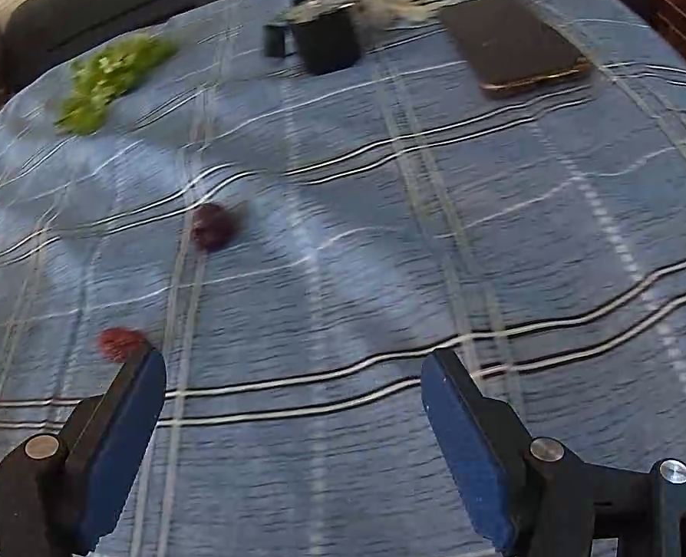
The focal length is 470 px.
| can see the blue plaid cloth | yes |
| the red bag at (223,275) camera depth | red bag not visible |
